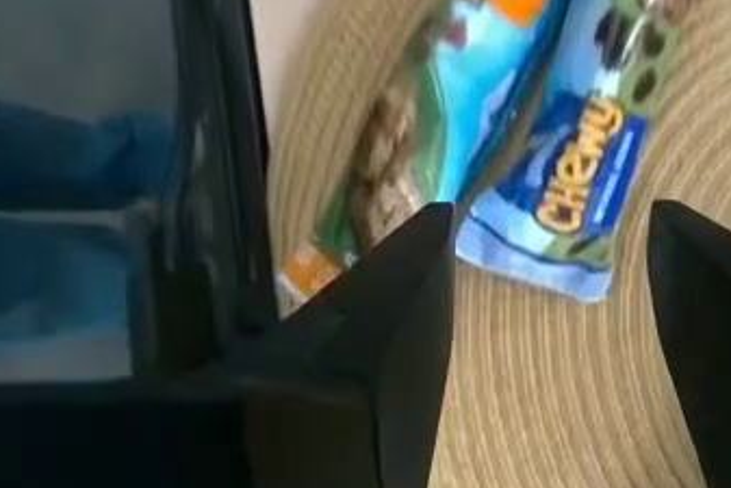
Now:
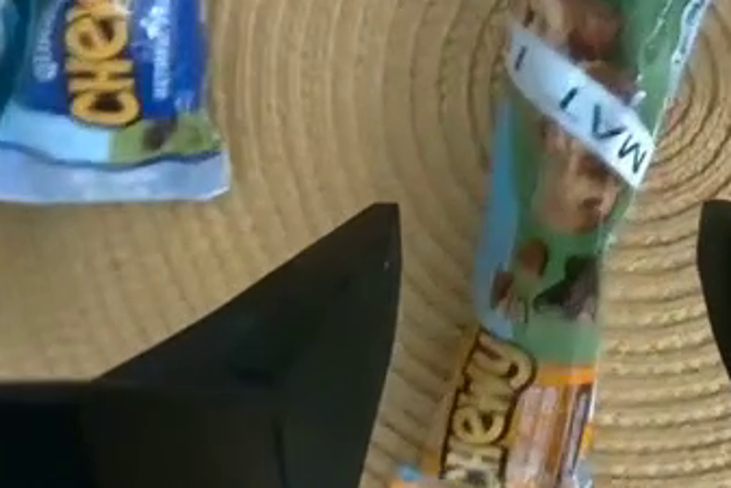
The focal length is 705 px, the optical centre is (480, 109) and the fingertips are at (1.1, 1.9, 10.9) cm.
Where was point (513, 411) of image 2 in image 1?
out of view
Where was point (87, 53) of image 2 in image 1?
[566, 176]
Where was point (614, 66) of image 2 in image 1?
out of view
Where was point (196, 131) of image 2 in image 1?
[605, 251]
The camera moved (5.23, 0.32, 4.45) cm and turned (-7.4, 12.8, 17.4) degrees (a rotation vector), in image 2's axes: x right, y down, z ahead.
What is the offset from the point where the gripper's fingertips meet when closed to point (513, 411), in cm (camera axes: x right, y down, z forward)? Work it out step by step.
In image 1: out of view, so can't triangulate
Depth ≈ 12.8 cm
Right of the camera = (x - centre x) · depth / focal length = (513 - 480) · 12.8 / 705 = 0.6 cm
Down from the camera = (y - centre y) · depth / focal length = (411 - 109) · 12.8 / 705 = 5.5 cm
From the fingertips = (right, down, depth) - fingertips = (0.6, 5.5, 12.8) - (1.1, 1.9, 10.9) = (-0.5, 3.6, 1.9) cm
Between the fingers? no
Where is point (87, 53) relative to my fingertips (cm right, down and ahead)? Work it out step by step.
In image 1: (566, 176)
Lens distortion: small
With the camera's turn undone = (566, 176) rotated by (7.4, -12.8, -17.4) degrees = (412, 81)
Shift in x = 412 - 87 = 325 px
Pixels from centre = 412 - 480 = -68 px
Depth = (focal length · move right - pixels from centre · move ahead) / shift = (705 · 5.23 - (-68) · 4.45) / 325 = (3687.15 - (-302.6)) / 325 = 3989.75 / 325 = 12.3 cm
Right of the camera = (x - centre x) · depth / focal length = (87 - 480) · 12.3 / 705 = -6.9 cm
Down from the camera = (y - centre y) · depth / focal length = (53 - 109) · 12.3 / 705 = -1.0 cm
From the fingertips = (right, down, depth) - fingertips = (-6.9, -1.0, 12.3) - (1.1, 1.9, 10.9) = (-8.0, -2.9, 1.4) cm
Between the fingers? no
